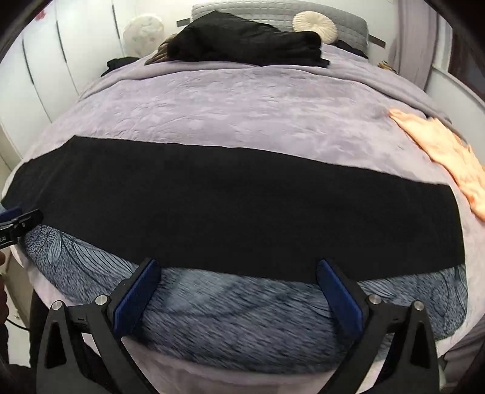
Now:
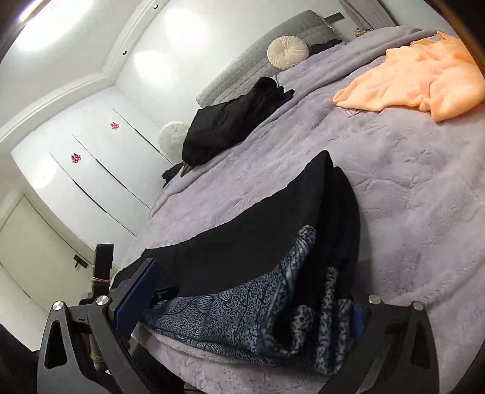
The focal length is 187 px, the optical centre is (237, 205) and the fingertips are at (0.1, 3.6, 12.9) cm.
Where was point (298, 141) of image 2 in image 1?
[359, 117]
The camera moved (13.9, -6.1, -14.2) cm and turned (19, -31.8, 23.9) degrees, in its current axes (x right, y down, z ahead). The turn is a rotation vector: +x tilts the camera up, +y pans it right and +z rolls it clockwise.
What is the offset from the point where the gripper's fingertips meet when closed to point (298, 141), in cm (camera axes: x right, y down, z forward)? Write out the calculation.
Same point in image 1: (359, 117)
Lens distortion: too large to triangulate
Estimated depth ~ 30.1 cm
Right of the camera ~ 10.6 cm
Down from the camera ~ -11.2 cm
Offset = (right, down, depth) - fingertips = (10.6, -11.2, 30.1) - (0.1, 3.6, 12.9) = (10.5, -14.8, 17.2) cm
Is that point where the fingertips would close? no
